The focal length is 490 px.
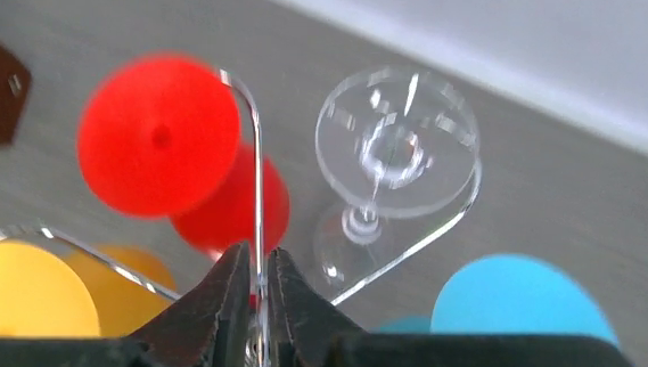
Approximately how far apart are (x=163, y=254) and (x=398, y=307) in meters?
0.261

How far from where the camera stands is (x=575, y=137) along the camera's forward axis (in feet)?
2.135

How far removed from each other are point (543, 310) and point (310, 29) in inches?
20.33

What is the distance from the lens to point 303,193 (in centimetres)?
56.8

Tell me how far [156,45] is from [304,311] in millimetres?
588

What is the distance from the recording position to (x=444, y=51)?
0.662 metres

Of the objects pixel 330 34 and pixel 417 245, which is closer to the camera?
pixel 417 245

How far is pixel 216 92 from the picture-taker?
0.216 meters

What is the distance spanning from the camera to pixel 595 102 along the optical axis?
2.154ft

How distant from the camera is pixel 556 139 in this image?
645 mm

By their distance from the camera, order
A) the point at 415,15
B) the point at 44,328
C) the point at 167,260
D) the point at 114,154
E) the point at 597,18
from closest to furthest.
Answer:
the point at 44,328 → the point at 114,154 → the point at 167,260 → the point at 597,18 → the point at 415,15

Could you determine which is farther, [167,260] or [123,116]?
[167,260]

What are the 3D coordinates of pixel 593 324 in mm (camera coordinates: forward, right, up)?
(209, 108, -57)

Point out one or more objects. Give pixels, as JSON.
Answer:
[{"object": "clear wine glass", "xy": [395, 144]}]

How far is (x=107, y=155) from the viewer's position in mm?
208

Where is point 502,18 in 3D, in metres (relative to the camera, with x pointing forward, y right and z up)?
(0.594, 0.201, 0.187)

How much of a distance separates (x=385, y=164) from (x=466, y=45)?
0.486 metres

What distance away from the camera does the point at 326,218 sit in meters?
0.562
